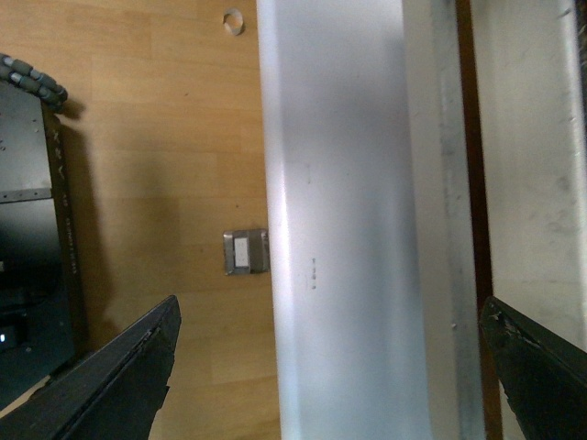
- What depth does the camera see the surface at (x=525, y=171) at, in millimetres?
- 96 mm
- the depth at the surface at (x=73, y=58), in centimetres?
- 89.6 cm
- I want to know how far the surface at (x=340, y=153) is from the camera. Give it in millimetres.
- 261 mm
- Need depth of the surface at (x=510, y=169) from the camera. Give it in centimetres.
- 10.0 cm
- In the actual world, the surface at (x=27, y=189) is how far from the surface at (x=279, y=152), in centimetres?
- 73.0 cm
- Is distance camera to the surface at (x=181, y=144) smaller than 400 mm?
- no
